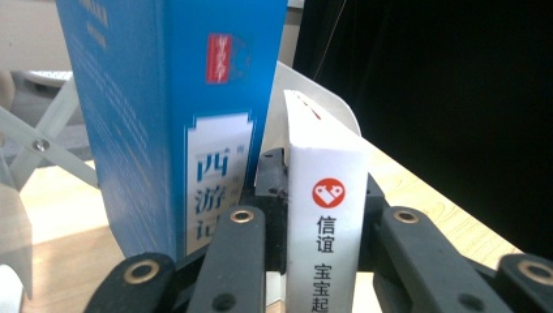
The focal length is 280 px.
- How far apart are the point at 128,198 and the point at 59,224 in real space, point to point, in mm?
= 178
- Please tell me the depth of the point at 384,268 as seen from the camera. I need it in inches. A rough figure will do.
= 3
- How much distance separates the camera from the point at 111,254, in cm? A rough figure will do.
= 25
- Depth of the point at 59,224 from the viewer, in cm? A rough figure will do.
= 27
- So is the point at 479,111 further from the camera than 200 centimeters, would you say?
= no
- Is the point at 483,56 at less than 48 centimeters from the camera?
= no
